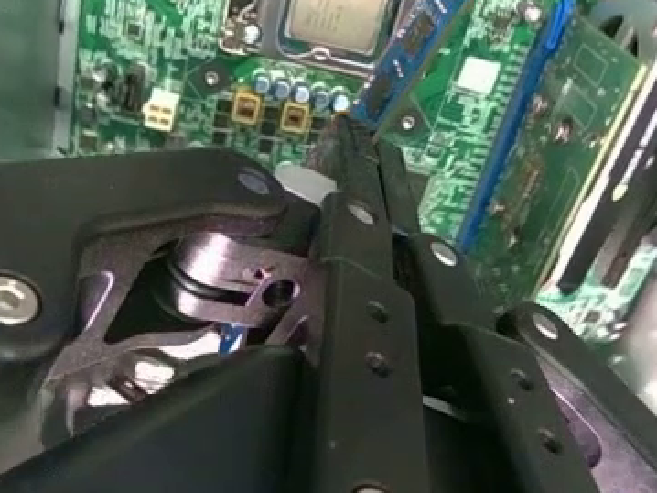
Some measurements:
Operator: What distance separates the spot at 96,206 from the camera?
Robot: 9.2 cm
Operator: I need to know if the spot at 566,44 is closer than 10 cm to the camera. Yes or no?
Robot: no
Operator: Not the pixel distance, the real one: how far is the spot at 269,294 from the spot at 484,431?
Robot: 4.4 cm
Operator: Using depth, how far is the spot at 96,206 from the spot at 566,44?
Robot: 19.0 cm
